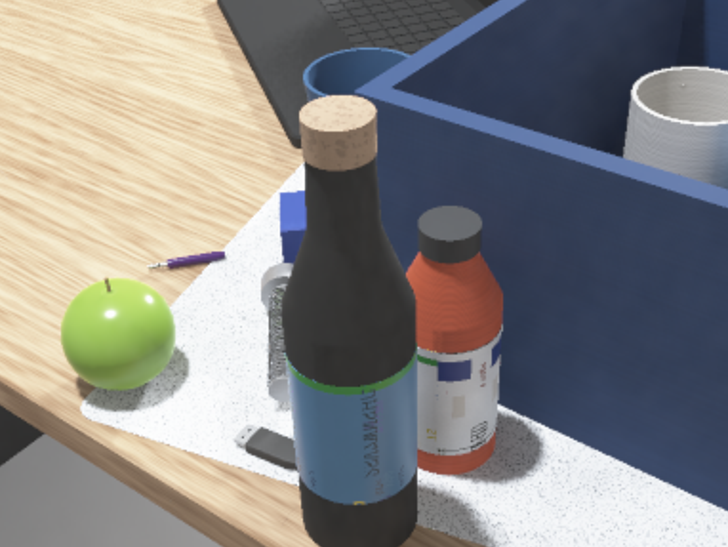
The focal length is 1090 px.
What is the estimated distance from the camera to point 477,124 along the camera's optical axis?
1.782 feet

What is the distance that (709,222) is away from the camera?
48.3 centimetres

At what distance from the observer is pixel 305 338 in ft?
1.52

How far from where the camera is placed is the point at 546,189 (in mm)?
530

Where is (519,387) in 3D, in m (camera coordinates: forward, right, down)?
(0.610, 0.086, 0.064)

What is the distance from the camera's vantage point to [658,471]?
57.5cm

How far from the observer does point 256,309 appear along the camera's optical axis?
709 millimetres

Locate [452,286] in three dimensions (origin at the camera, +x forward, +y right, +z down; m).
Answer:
(0.522, 0.042, 0.007)

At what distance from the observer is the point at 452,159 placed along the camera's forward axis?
0.56 meters

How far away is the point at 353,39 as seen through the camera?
101.3 cm

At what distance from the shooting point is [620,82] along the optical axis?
81.8 cm
